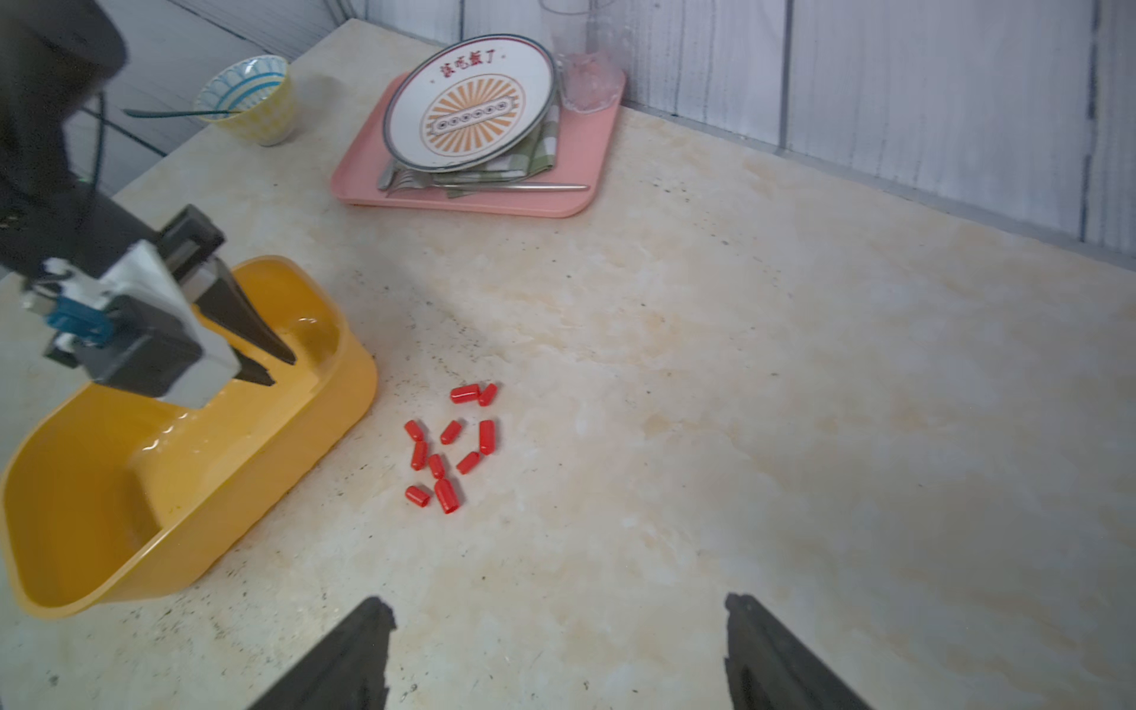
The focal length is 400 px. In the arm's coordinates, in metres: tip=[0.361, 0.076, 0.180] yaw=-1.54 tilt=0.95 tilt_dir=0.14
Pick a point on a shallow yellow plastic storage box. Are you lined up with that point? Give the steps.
Shallow yellow plastic storage box: at (139, 481)
Going straight down, the gripper lands at: (603, 598)
Error right in the picture ≈ -0.383 m
Error up in the picture ≈ 0.076 m
Picture right, in the arm's axes = (cos(yaw), sin(yaw)) = (cos(-1.54), sin(-1.54)) = (0.031, -1.000)
Picture up, in the arm's axes = (-sin(yaw), cos(yaw)) = (1.000, 0.031)
Move = error right × picture right + error up × picture up = -0.383 × (0.031, -1.000) + 0.076 × (1.000, 0.031) = (0.064, 0.385) m
New position = tip + move = (0.361, 0.076) + (0.064, 0.385) = (0.425, 0.461) m
Length of the move = √(0.064² + 0.385²) = 0.390 m
Lined up (within 0.02 m)? 0.390 ≥ 0.02, so no
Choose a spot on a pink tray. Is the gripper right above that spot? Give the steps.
Pink tray: at (586, 129)
Going straight down, the gripper lands at: (603, 598)
Error right in the picture ≈ -0.003 m
Error up in the picture ≈ 0.418 m
Picture right, in the arm's axes = (cos(yaw), sin(yaw)) = (cos(-1.54), sin(-1.54)) = (0.031, -1.000)
Picture up, in the arm's axes = (-sin(yaw), cos(yaw)) = (1.000, 0.031)
Move = error right × picture right + error up × picture up = -0.003 × (0.031, -1.000) + 0.418 × (1.000, 0.031) = (0.418, 0.016) m
New position = tip + move = (0.361, 0.076) + (0.418, 0.016) = (0.779, 0.092) m
Length of the move = √(0.418² + 0.016²) = 0.418 m
Lined up (within 0.02 m)? 0.418 ≥ 0.02, so no
